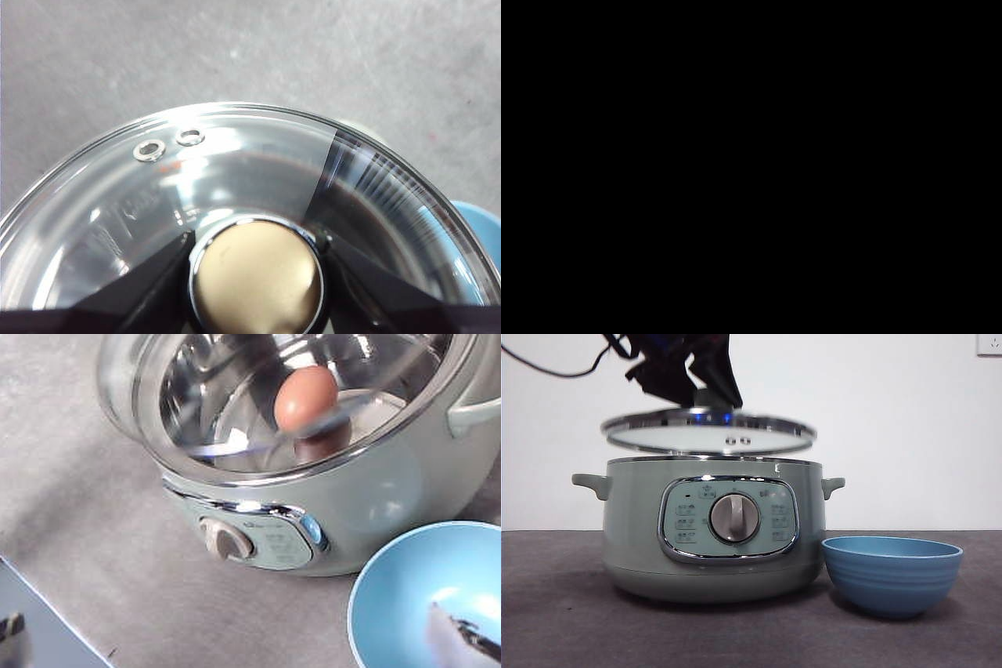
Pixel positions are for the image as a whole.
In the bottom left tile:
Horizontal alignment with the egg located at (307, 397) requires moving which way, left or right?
Right
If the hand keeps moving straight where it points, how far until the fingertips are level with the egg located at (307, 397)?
300 millimetres
